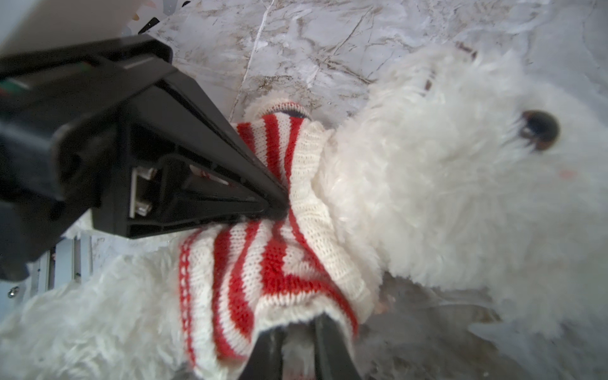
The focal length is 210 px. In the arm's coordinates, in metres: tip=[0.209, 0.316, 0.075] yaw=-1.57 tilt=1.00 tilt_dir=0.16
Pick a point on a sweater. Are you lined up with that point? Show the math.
Sweater: pixel (263, 263)
Where the gripper would land if lowered straight down: (296, 309)
Gap right in the picture ~ -0.010 m
Gap up in the picture ~ 0.015 m
Picture right, in the arm's axes = (cos(yaw), sin(yaw)) = (cos(-1.57), sin(-1.57)) = (0.001, -1.000)
Picture up, in the arm's axes = (-sin(yaw), cos(yaw)) = (1.000, 0.001)
Move = gap right * picture right + gap up * picture up = -0.010 * (0.001, -1.000) + 0.015 * (1.000, 0.001) = (0.015, 0.010) m
Goal = tip + move = (0.209, 0.316) + (0.015, 0.010) = (0.224, 0.326) m
Distance to move = sqrt(0.015**2 + 0.010**2) = 0.018 m
Lined up (within 0.02 m)? 0.018 < 0.02, so yes
